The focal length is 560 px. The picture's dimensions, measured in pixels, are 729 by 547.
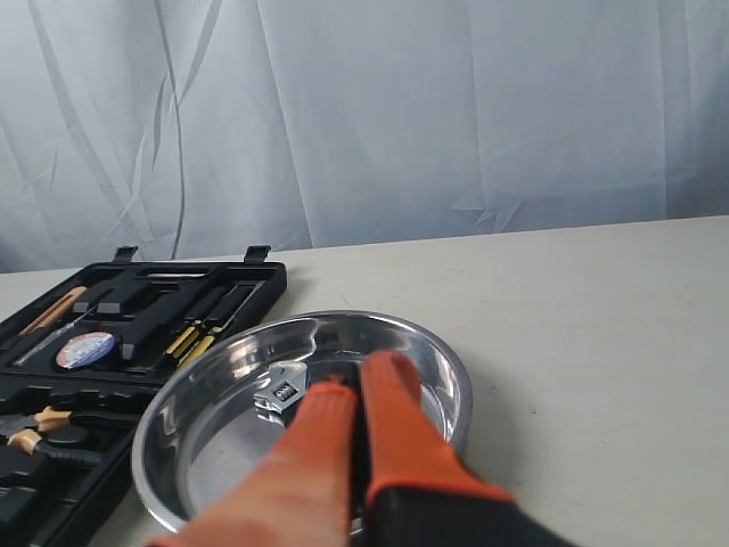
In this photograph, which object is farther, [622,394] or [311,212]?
[311,212]

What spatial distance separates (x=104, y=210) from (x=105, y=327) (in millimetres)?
281

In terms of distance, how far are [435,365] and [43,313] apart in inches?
19.20

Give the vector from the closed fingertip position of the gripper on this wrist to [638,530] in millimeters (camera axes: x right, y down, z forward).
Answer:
(154, 124, 196)

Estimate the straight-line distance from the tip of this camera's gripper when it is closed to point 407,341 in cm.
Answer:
34.6

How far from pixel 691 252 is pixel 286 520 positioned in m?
0.63

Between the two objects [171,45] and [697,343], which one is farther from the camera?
[171,45]

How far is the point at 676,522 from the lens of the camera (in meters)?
0.32

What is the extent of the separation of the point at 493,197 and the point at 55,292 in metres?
0.58

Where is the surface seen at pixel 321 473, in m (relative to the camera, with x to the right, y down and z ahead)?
(-0.005, 0.029, 0.074)

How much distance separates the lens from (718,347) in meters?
0.45

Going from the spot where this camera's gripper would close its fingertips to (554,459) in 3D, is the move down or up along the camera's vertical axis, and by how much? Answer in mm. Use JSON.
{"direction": "down", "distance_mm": 105}

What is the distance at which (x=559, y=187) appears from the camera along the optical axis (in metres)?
0.76

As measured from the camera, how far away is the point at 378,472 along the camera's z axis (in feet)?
0.25

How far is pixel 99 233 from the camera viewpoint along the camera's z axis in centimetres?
84.9

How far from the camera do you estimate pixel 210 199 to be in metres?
0.81

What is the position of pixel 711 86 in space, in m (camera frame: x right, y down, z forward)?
(0.423, -0.200, 0.688)

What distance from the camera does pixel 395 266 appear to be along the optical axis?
25.75 inches

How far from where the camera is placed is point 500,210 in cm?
78.2

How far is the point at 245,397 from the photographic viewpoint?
466 millimetres

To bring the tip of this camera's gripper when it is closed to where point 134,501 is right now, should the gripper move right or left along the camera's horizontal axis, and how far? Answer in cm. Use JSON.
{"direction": "left", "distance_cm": 15.6}

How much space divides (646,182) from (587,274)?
0.25 m

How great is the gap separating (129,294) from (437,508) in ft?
2.16

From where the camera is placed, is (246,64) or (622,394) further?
(246,64)

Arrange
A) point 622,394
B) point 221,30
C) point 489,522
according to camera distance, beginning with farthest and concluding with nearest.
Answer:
point 221,30 → point 622,394 → point 489,522

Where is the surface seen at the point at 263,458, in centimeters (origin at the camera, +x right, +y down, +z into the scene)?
(-7.1, 15.0, 40.6)

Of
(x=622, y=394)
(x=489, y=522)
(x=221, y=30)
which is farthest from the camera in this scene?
(x=221, y=30)
